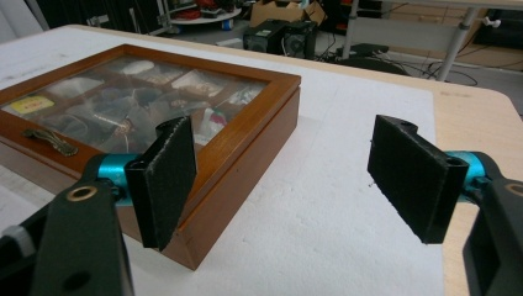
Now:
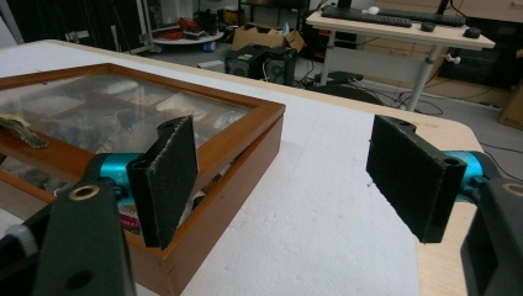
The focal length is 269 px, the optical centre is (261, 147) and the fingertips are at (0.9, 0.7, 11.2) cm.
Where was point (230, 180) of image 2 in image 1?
[245, 154]
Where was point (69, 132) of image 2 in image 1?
[89, 112]
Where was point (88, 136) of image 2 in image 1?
[106, 115]
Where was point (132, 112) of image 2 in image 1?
[149, 91]
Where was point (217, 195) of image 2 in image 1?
[233, 169]
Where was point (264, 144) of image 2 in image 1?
[279, 120]
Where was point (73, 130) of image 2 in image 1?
[92, 110]
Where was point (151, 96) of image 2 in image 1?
[166, 74]
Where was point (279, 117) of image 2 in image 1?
[294, 92]
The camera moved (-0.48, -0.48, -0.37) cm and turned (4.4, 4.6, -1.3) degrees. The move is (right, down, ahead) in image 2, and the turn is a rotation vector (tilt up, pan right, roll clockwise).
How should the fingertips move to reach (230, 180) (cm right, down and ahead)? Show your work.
In image 1: (245, 154)
Lens distortion: small
Without the rotation = (245, 154) rotated by (-4.4, -4.6, 1.3) degrees = (223, 174)
Shift in x = 223 - 230 = -7 px, too small to triangulate
Estimated depth ≈ 20.2 cm
Right of the camera = (x - centre x) × depth / focal length = (230 - 261) × 20.2 / 269 = -2.3 cm
Down from the camera = (y - centre y) × depth / focal length = (180 - 147) × 20.2 / 269 = 2.5 cm
From the fingertips = (right, down, depth) - fingertips = (-2.3, 2.5, 20.2) - (0.9, 0.7, 11.2) = (-3.2, 1.8, 9.0) cm
Would the fingertips close on that exact spot? no
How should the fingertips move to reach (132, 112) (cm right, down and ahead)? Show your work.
In image 1: (149, 91)
Lens distortion: small
Without the rotation = (149, 91) rotated by (-4.4, -4.6, 1.3) degrees = (126, 108)
Shift in x = 126 - 132 = -6 px, too small to triangulate
Estimated depth ≈ 27.6 cm
Right of the camera = (x - centre x) × depth / focal length = (132 - 261) × 27.6 / 269 = -13.2 cm
Down from the camera = (y - centre y) × depth / focal length = (112 - 147) × 27.6 / 269 = -3.6 cm
From the fingertips = (right, down, depth) - fingertips = (-13.2, -3.6, 27.6) - (0.9, 0.7, 11.2) = (-14.1, -4.3, 16.4) cm
Would the fingertips close on that exact spot? no
